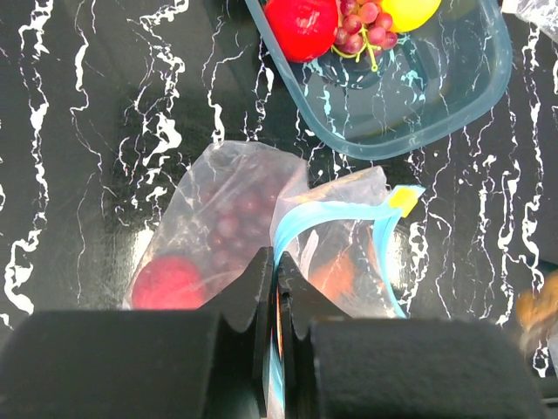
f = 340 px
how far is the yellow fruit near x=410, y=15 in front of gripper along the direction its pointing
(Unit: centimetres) 32.3
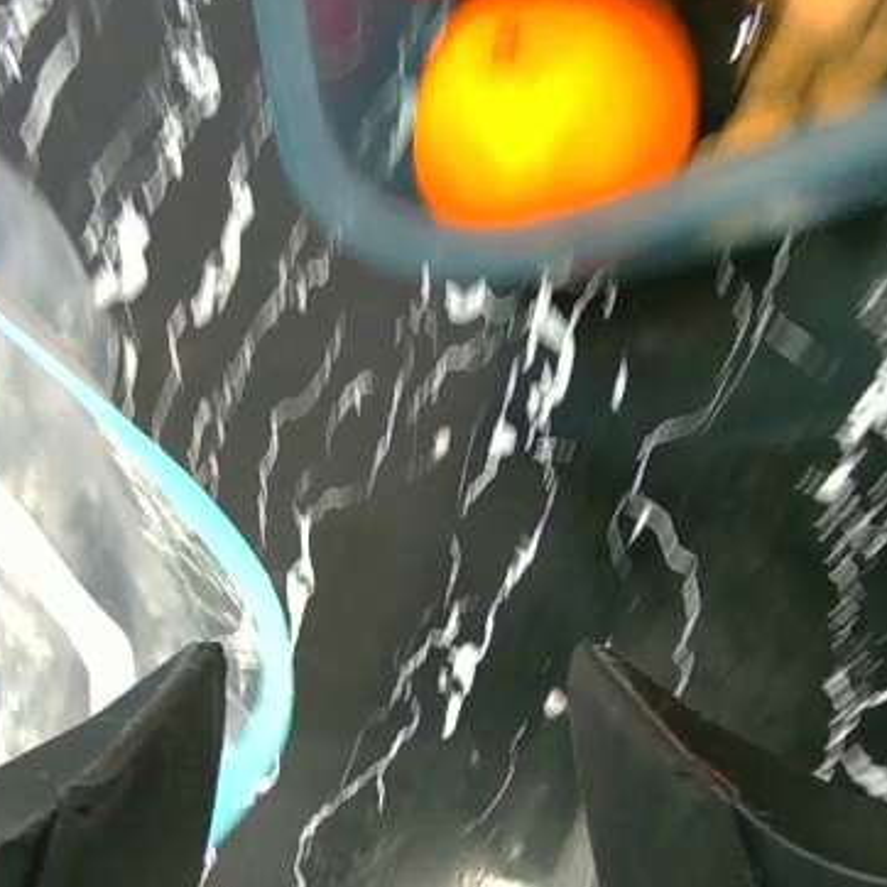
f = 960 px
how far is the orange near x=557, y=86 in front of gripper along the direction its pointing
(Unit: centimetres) 15.4
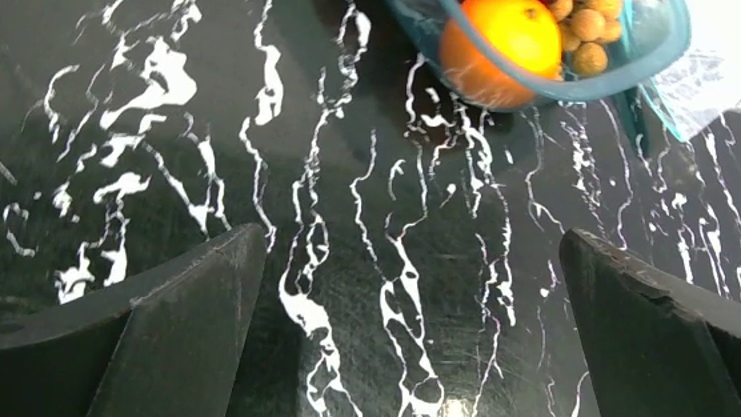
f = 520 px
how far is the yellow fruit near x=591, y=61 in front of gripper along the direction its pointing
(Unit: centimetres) 24.5
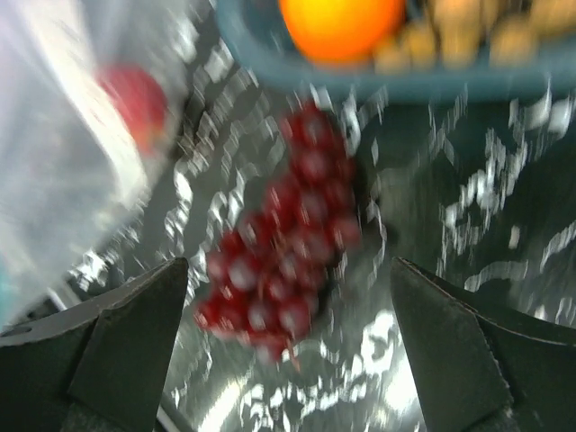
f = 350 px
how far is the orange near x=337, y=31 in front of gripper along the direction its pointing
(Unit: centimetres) 12.6
